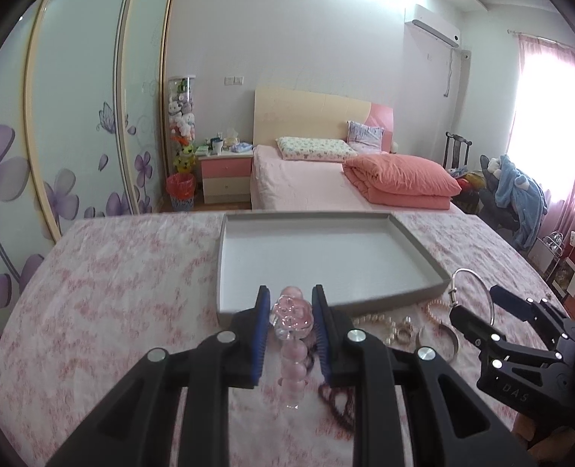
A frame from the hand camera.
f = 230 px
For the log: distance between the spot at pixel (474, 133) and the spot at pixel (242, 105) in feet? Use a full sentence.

From the spot at pixel (474, 133) to the spot at pixel (242, 105) it is 9.1 ft.

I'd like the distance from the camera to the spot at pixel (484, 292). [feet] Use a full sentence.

The camera depth at the spot at pixel (484, 292) is 1.0 ft.

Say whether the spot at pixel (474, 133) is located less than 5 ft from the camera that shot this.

no

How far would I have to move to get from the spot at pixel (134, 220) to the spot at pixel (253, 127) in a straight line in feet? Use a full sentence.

A string stretched from the spot at pixel (134, 220) to the spot at pixel (253, 127) would measure 6.1 ft.

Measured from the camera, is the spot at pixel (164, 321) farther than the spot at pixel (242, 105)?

no

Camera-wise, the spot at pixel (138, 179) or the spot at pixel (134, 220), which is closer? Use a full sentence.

Between the spot at pixel (138, 179) and the spot at pixel (134, 220), the one closer to the camera is the spot at pixel (134, 220).

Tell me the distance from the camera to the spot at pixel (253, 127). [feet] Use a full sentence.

The camera depth at the spot at pixel (253, 127) is 6.5 ft.

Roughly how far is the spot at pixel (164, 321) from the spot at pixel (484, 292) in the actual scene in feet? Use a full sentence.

Measured in 3D, the distance from the spot at pixel (164, 321) to the spot at pixel (484, 292) is 1.7 ft.

